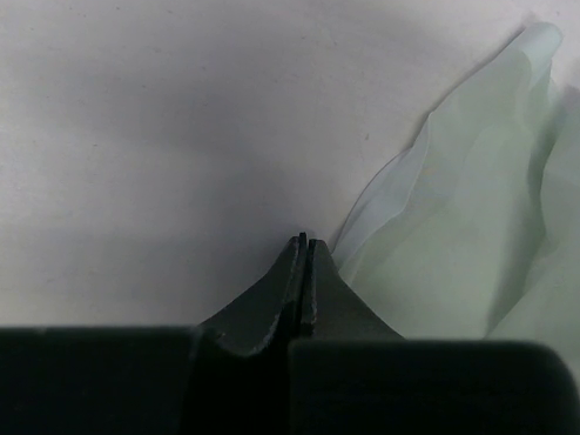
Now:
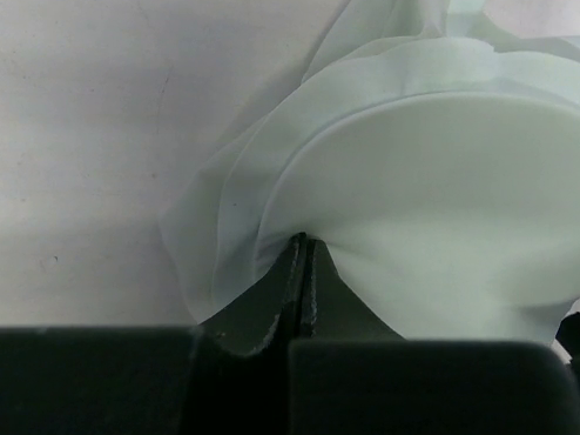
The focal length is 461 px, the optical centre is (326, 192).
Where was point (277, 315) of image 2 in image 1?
on the gripper
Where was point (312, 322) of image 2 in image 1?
on the gripper
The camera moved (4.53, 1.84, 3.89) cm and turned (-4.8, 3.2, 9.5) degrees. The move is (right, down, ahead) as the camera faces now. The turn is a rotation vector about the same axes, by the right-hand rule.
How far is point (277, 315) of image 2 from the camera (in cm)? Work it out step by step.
Match in image 1: it moves with the camera, so can't triangulate
Estimated depth ≈ 8.4 cm
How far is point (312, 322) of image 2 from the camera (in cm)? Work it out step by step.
Match in image 1: it moves with the camera, so can't triangulate
Estimated depth ≈ 8.1 cm
